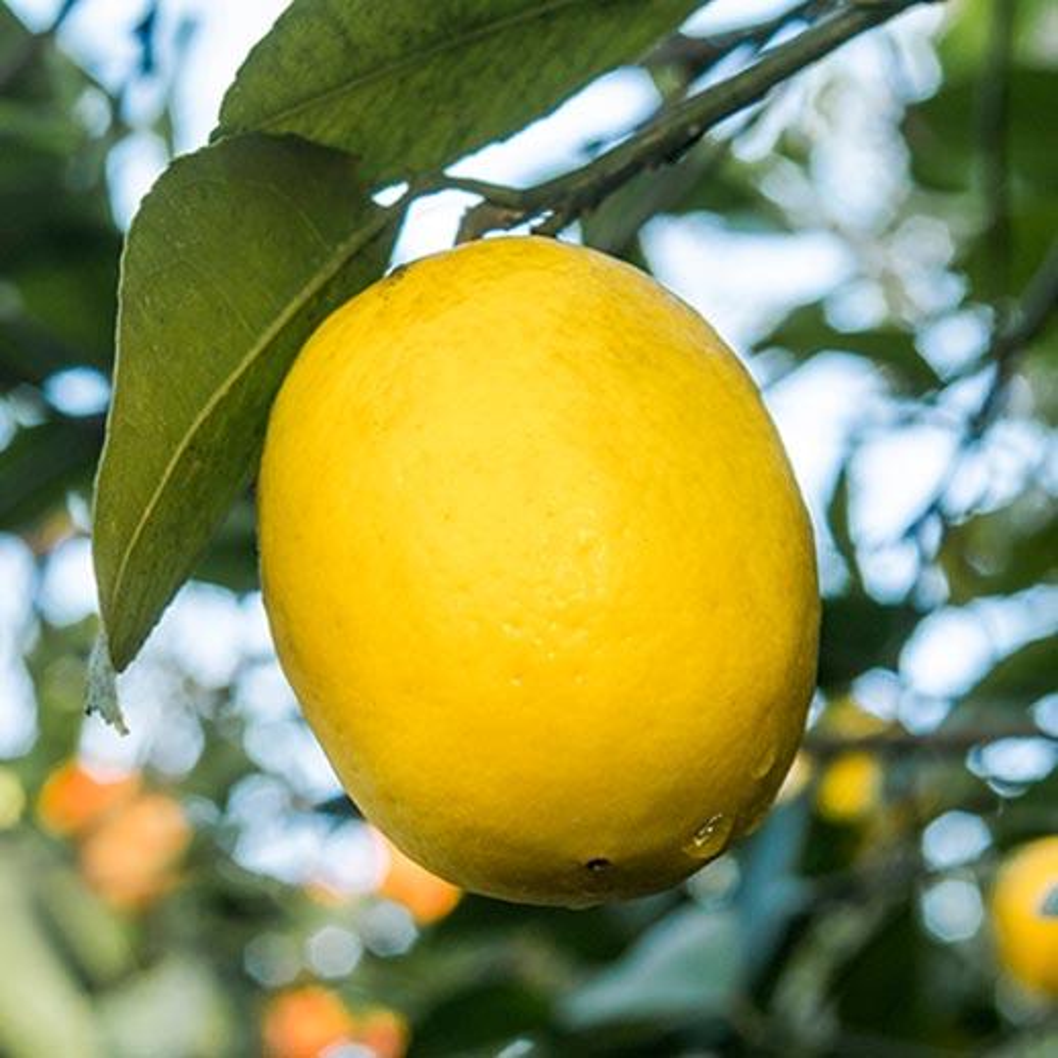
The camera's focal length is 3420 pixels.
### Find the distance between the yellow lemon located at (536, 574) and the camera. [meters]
~0.388 m

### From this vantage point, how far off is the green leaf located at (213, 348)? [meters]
~0.420 m

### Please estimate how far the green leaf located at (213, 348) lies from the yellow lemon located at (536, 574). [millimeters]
~58 mm

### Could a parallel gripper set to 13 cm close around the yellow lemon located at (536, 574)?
yes

